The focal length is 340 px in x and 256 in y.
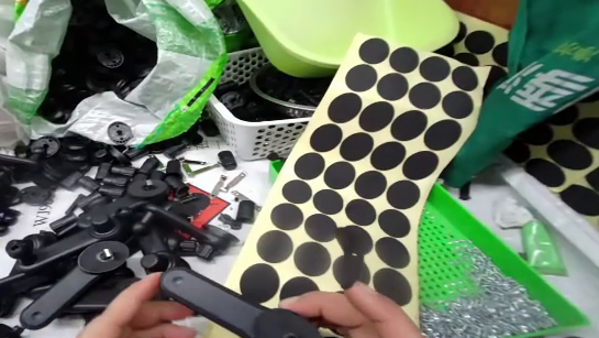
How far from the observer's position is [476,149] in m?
0.379

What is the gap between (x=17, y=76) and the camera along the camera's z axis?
315 millimetres

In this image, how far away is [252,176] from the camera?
0.418 m

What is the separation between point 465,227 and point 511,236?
5.9 cm

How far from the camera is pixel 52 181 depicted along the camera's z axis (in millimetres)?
346

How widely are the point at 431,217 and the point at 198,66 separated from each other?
0.314 meters

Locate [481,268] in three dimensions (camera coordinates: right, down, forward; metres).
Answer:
(0.149, 0.115, 0.365)

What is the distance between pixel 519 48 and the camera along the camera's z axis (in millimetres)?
370

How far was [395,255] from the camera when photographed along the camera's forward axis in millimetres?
338

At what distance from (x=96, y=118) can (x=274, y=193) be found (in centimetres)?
26.9

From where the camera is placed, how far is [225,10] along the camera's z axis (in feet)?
1.373

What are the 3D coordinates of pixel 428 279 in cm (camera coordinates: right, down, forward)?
(10.3, 12.7, 34.7)

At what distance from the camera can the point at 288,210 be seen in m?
0.337

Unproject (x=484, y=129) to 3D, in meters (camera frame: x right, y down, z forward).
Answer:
(0.155, -0.048, 0.373)

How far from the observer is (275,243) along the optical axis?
305 millimetres

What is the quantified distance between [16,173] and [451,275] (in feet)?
1.566
